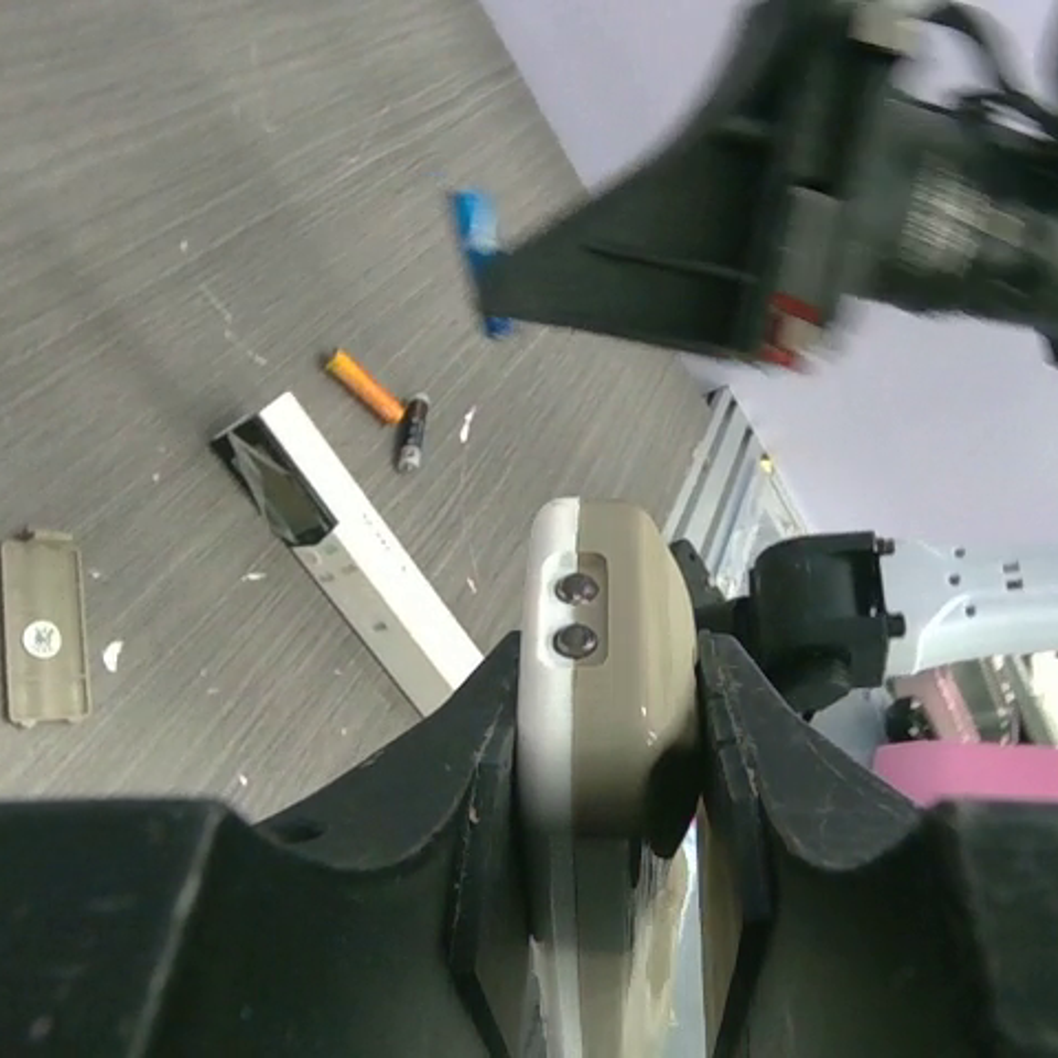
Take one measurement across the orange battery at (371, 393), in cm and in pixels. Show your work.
True size ≈ 4.3 cm
Edges: (328, 354), (400, 419)
Size in the image = √((400 − 328)² + (419 − 354)²) = 97 px
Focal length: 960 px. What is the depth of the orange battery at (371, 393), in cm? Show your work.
Depth = focal length × true size ÷ size in the image = 960 × 4.3 ÷ 97 = 42.6 cm
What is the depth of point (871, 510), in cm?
83.8
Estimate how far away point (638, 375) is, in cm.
68.8
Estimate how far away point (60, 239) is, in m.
0.335
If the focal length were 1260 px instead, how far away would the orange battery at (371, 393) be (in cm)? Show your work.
Depth = focal length × true size ÷ size in the image = 1260 × 4.3 ÷ 97 = 55.9 cm
